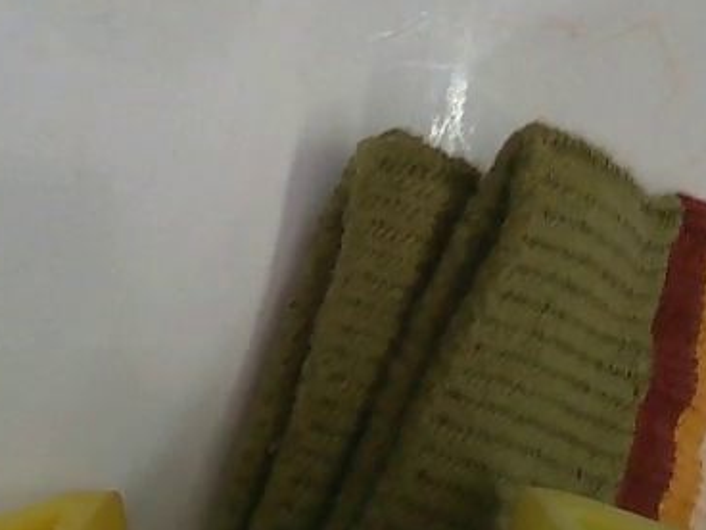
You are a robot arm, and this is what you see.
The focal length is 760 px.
The spot at pixel 85,106 has a depth from the camera of 9.0cm.
A string stretched from the spot at pixel 605,70 to the spot at pixel 144,70 would measure 7.5cm.
Measured from the camera, the farther of the spot at pixel 605,70 and the spot at pixel 561,461 is the spot at pixel 605,70.
The camera's distance to the spot at pixel 532,310 comes out to 9.7cm.
